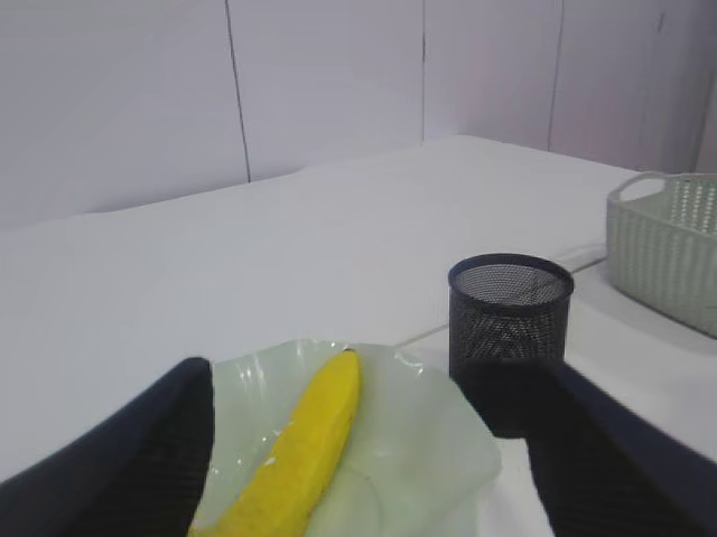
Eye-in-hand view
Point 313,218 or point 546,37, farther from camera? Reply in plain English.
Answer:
Point 546,37 is further.
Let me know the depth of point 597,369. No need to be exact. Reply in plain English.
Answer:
Point 597,369 sits about 45 centimeters away.
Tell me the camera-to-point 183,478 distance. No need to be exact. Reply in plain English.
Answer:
Roughly 10 centimeters from the viewpoint.
